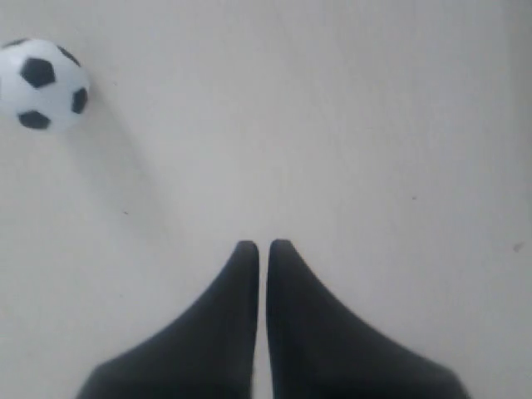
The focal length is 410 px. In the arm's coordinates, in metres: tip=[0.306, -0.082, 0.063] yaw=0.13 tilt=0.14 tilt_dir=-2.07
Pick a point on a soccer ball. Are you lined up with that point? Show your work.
Soccer ball: at (43, 81)
Spot straight below the gripper: (282, 172)
Gap right in the picture ≈ -0.083 m
Gap up in the picture ≈ 0.048 m
Picture right, in the arm's axes = (cos(yaw), sin(yaw)) = (cos(0.13), sin(0.13)) = (0.992, 0.130)
Picture up, in the arm's axes = (-sin(yaw), cos(yaw)) = (-0.130, 0.992)
Move = gap right × picture right + gap up × picture up = -0.083 × (0.992, 0.130) + 0.048 × (-0.130, 0.992) = (-0.089, 0.037) m
New position = tip + move = (0.306, -0.082) + (-0.089, 0.037) = (0.217, -0.045) m
Distance to move = √((-0.089)² + 0.037²) = 0.096 m
Lined up (within 0.02 m)? 0.096 ≥ 0.02, so no
